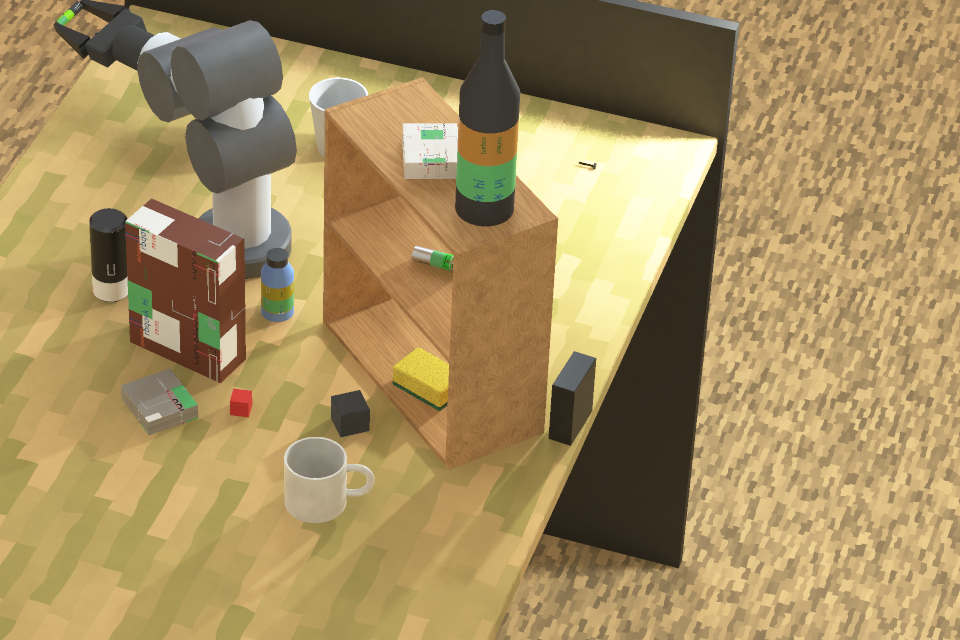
From where this photo was taken, how far away is the bottle at <488, 132>? Report lengths in feet. Just the number.
Answer:
13.7
From where this photo was taken, how far away is the box at <430, 150>? Report lengths in feet. Just the number.
Answer:
14.3
From where this photo was taken, how far away is pixel <149, 327>? Report lengths in feet. Just the number.
Answer:
15.1
From where this photo was taken, how far away is pixel <394, 361>? Report lengths in feet. Just the number.
Answer:
15.2
From where this photo was taken, how far away is pixel <922, 262>? Report lengths in feet. Just the number.
Answer:
20.7
From where this photo was taken, how far away is pixel <925, 267>? Report lengths in feet. Just the number.
Answer:
20.6
